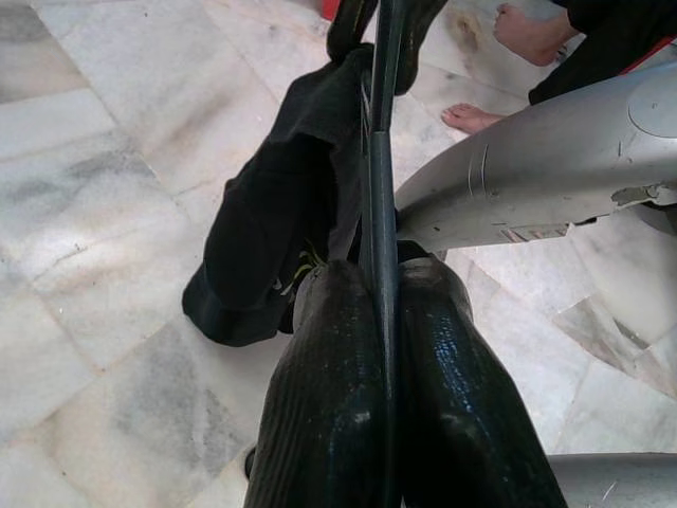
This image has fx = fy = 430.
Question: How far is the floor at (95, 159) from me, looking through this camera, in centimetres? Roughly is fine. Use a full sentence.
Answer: Measured from the camera, the floor at (95, 159) is 82 cm away.

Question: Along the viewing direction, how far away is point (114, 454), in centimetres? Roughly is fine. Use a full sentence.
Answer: Seen from the camera, point (114, 454) lies at a depth of 66 cm.

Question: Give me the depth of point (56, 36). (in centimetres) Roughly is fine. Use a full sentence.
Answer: Point (56, 36) has a depth from the camera of 90 cm.

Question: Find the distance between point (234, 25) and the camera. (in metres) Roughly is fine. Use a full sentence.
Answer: The estimated depth of point (234, 25) from the camera is 1.03 m.

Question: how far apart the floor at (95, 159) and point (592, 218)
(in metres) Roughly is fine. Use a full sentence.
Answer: The straight-line distance between the floor at (95, 159) and point (592, 218) is 0.85 m.

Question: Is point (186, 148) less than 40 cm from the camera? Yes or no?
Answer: No

